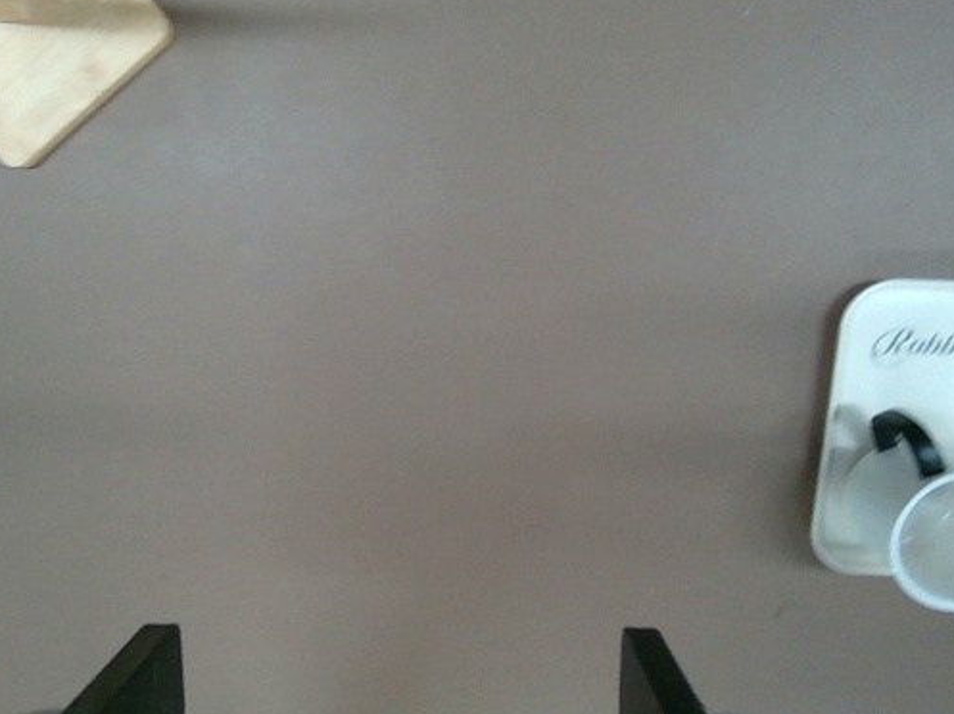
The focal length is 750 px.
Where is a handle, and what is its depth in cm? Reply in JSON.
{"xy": [891, 425], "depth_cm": 49.9}
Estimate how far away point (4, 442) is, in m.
0.59
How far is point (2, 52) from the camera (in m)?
0.52
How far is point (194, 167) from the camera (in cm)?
53.7
